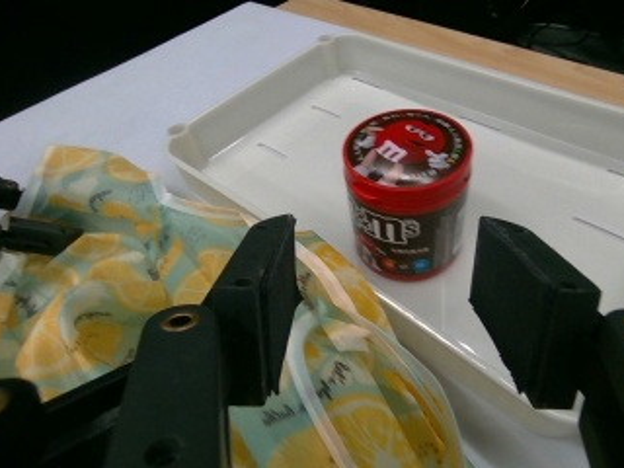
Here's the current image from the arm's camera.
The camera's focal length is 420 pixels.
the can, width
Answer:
About 5.6 centimeters, judging by the image.
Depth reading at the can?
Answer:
Its depth is about 19.1 centimeters.
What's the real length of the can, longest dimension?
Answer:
Looks like 9.2 centimeters.
